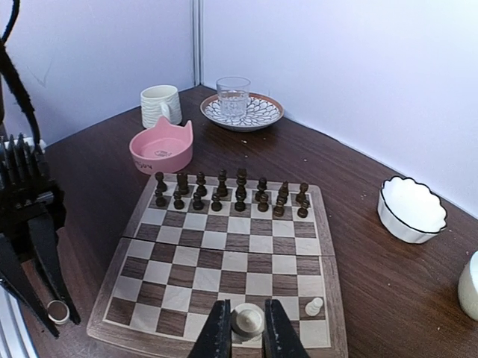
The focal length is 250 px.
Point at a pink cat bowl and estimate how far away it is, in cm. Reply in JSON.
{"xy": [161, 148], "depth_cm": 50.6}
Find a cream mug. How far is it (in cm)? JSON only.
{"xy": [160, 100], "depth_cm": 53.0}
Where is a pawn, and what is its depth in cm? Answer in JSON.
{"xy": [302, 212], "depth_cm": 36.0}
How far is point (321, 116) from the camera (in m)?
0.62
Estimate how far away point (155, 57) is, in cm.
70.8
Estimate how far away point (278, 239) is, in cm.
32.9
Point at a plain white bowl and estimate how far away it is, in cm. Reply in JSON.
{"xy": [412, 212], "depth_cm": 39.7}
